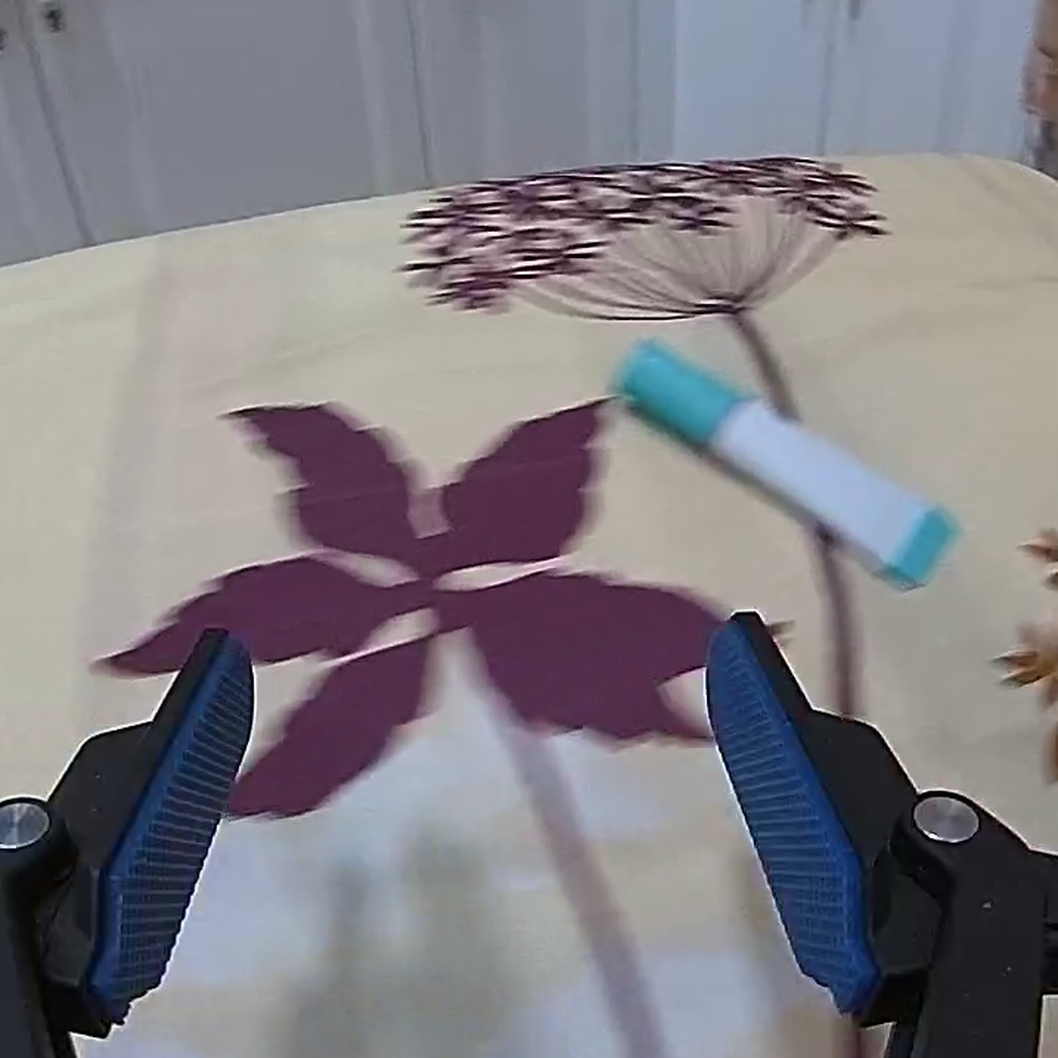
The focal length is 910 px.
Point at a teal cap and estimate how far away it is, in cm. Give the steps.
Pixel: (657, 381)
Endpoints: (622, 364), (722, 421)
Apparent size = sqrt((722 - 622)^2 + (421 - 364)^2) = 115 px
Real size ≈ 2.9 cm
Distance from the camera = focal length * real size / apparent size = 910 * 2.9 / 115 = 22.9 cm
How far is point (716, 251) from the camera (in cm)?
27.8
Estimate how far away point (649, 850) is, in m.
0.142
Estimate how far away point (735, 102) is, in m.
1.034
